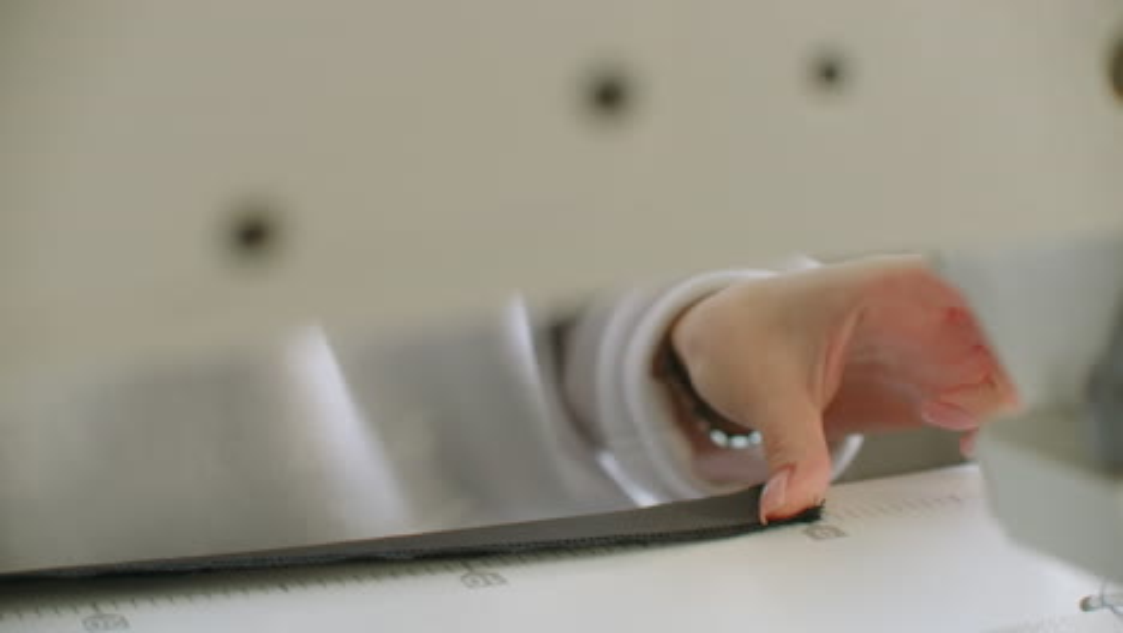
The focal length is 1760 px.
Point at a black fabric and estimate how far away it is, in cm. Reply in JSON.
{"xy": [490, 538], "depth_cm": 73.3}
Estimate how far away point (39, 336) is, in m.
0.425
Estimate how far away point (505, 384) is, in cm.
85.7
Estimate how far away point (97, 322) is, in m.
0.426
